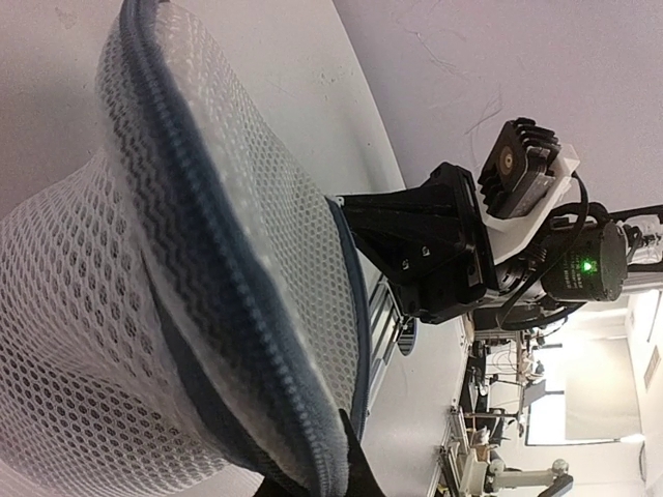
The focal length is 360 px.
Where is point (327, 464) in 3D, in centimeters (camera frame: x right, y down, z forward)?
(0.1, 4.7, 6.5)

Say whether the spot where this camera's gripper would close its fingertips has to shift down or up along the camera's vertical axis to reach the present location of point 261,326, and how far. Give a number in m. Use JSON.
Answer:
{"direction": "up", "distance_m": 0.037}

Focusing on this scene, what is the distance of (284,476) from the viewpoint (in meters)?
0.06

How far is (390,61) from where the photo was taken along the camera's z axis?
576 millimetres

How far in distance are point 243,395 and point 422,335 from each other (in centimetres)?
63.5

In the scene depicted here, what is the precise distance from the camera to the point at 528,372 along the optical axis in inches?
97.50

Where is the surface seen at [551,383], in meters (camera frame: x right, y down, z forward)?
(3.109, 1.914, 3.872)

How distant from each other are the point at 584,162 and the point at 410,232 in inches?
22.77

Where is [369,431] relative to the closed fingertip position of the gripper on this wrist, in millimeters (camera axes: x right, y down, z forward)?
(65, 210, 351)

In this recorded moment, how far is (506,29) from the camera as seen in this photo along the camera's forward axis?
47.0cm

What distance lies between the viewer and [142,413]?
3.87 inches

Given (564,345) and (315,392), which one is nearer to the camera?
(315,392)

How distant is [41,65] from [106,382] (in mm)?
201

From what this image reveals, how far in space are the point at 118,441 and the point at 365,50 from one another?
2.150 feet

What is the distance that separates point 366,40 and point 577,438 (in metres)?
5.18

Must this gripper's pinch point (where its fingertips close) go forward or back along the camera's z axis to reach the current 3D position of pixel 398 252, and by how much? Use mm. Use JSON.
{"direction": "forward", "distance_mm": 135}

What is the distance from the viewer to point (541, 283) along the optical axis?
219 millimetres

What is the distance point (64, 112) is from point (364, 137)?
17.24 inches

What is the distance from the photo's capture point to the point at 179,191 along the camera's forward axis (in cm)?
6.4

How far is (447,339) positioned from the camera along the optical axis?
80.5 centimetres

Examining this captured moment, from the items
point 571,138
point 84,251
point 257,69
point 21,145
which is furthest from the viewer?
point 571,138

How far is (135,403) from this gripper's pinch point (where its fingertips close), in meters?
0.06

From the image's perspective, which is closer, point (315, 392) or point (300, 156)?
point (315, 392)

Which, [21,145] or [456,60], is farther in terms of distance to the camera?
[456,60]

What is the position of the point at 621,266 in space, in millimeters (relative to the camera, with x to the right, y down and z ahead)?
(213, 17, 191)

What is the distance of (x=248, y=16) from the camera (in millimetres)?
330

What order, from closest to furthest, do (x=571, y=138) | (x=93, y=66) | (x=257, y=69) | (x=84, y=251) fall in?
(x=84, y=251) < (x=93, y=66) < (x=257, y=69) < (x=571, y=138)
